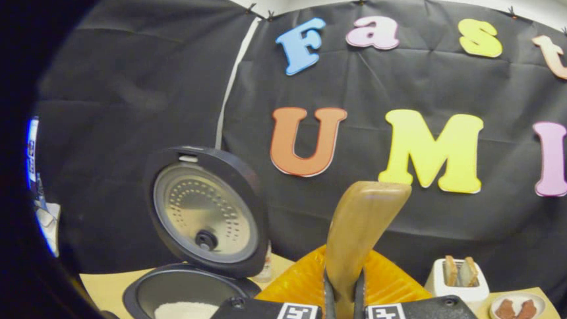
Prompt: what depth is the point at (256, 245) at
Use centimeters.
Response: Approximately 29 cm.

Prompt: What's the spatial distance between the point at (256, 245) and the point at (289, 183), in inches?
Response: Approximately 19 in.

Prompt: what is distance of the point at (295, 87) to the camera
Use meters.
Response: Approximately 0.83 m.

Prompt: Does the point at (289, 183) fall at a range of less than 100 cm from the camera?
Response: Yep.

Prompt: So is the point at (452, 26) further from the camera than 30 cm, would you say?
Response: Yep.

